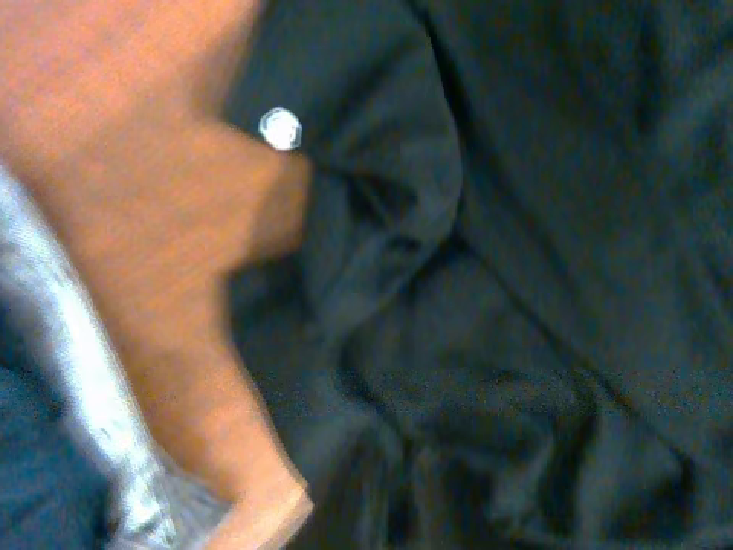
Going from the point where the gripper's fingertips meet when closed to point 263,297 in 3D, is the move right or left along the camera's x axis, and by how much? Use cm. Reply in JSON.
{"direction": "left", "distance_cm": 6.5}

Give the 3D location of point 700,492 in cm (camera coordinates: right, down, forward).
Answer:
(18.9, 12.4, 26.5)

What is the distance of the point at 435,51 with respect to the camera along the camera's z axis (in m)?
0.274

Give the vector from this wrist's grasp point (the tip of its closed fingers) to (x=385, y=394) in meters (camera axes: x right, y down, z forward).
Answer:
(0.005, 0.036, 0.192)

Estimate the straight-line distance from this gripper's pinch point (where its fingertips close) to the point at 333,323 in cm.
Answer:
18.8

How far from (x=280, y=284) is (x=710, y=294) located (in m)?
0.243

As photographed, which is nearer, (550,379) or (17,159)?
(550,379)

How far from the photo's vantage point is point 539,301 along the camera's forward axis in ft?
0.894

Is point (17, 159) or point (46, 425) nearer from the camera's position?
point (46, 425)

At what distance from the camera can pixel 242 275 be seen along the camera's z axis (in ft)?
0.969

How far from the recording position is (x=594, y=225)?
26.7 cm

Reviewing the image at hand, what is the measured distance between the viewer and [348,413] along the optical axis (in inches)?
11.34

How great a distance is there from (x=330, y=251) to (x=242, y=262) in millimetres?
56

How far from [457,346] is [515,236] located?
0.070 m

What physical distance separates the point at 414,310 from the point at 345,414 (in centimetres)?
7.2

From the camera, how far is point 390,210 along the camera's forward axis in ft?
0.891

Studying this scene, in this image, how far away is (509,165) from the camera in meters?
0.271

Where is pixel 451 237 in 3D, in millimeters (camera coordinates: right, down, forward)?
(48, -21, 279)

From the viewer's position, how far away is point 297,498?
0.299 m

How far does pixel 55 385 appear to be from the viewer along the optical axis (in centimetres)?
27.2

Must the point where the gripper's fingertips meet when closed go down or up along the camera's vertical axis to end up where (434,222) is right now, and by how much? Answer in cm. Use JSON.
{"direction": "up", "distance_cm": 6.3}

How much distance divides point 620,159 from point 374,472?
252 millimetres

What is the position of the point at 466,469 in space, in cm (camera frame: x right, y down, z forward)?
(5.8, 11.2, 28.1)

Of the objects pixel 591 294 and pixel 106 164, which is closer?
pixel 591 294

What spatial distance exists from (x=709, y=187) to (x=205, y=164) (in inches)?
11.19
